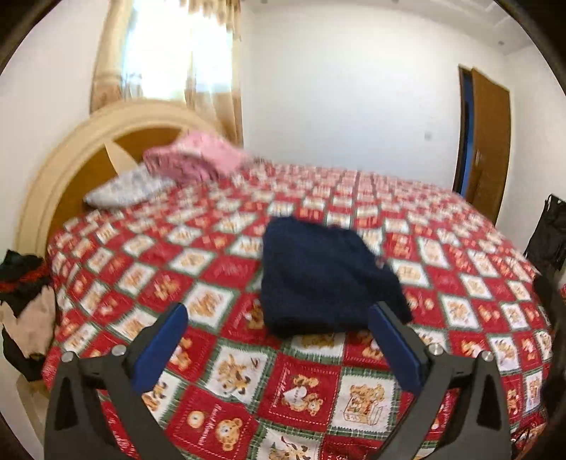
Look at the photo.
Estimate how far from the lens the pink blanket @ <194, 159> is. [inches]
39.2 in
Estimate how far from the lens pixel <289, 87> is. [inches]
75.1 in
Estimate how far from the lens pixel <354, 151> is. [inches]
80.8 in
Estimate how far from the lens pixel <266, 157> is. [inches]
90.9 in
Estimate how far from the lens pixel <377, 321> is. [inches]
3.8 in
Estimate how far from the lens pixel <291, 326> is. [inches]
10.2 in
